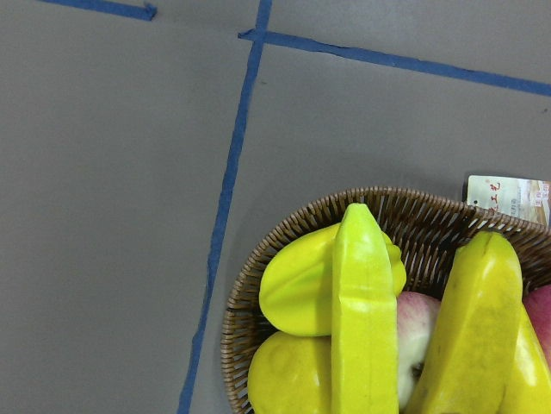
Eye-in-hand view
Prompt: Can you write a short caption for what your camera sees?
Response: A wicker basket of brightly coloured fruit sits on a grey surface marked with blue tape.

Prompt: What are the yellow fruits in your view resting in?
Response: The yellow fruits are in a brown wicker basket.

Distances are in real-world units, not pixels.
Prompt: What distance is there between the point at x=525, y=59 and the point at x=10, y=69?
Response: 426 mm

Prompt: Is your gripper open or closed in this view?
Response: Can't tell; no gripper is visible.

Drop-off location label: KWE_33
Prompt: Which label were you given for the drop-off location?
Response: The drop-off location label is KWE_33.

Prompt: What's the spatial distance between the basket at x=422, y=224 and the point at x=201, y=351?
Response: 205 mm

